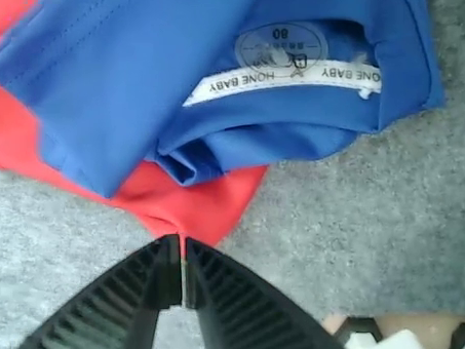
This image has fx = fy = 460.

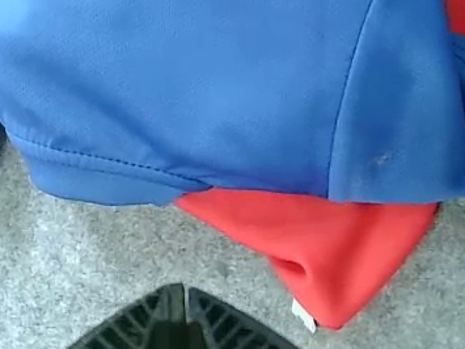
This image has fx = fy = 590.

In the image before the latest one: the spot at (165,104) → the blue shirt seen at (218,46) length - 0.030 m.
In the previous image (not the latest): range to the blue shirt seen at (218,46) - 0.174 m.
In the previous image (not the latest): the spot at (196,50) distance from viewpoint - 0.171 m.
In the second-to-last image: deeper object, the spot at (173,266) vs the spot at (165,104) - The spot at (165,104).
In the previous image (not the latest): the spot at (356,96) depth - 0.195 m.
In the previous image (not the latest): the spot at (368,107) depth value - 0.195 m.
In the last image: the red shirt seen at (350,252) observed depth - 0.241 m.
